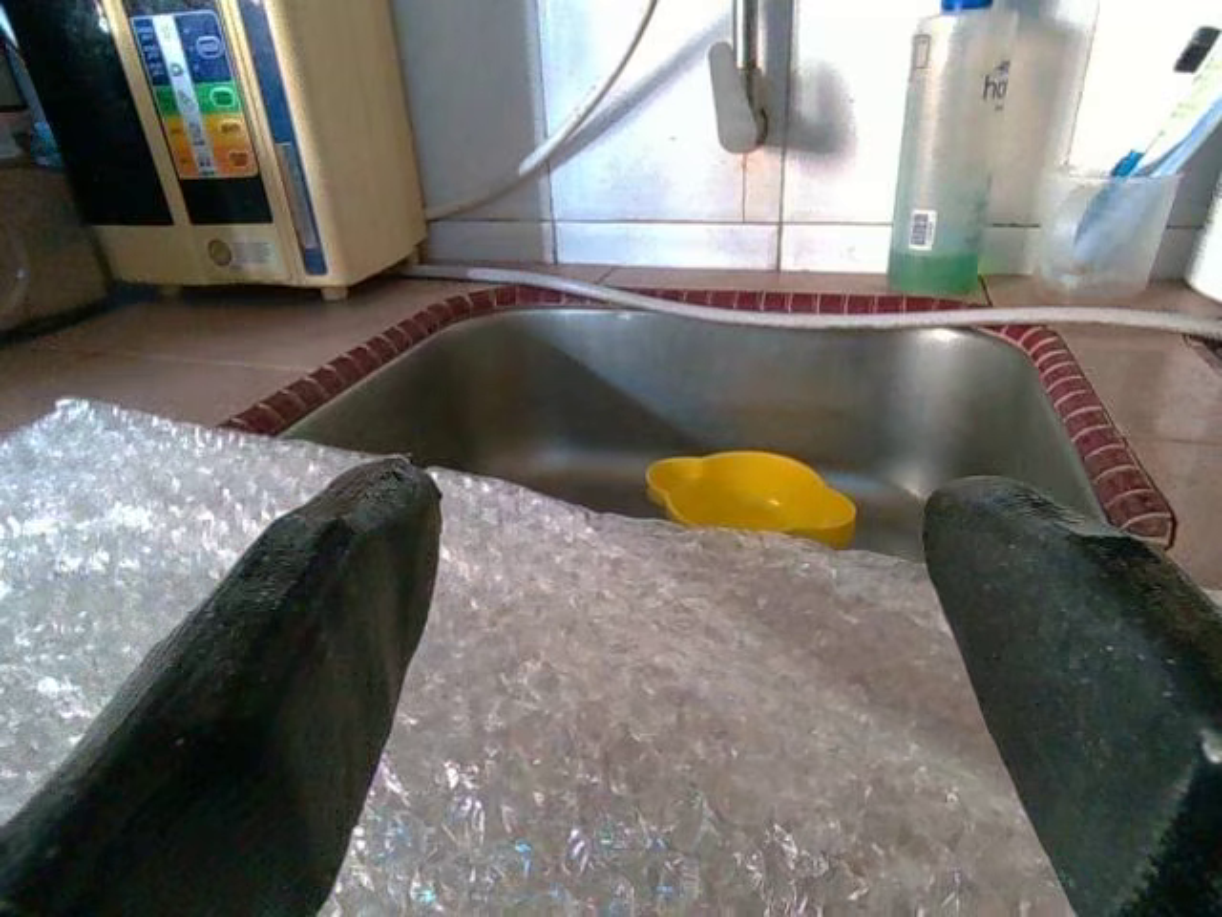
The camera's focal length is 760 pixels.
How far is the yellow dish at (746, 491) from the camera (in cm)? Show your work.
Real size ≈ 14.2 cm
Endpoints: (645, 476), (855, 507)
Size in the image = √((855 - 645)² + (507 - 476)²) = 212 px
Depth = focal length × real size / size in the image = 760 × 14.2 / 212 = 50.9 cm
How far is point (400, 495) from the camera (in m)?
0.089
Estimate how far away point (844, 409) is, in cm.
55.3
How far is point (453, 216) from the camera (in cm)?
68.0
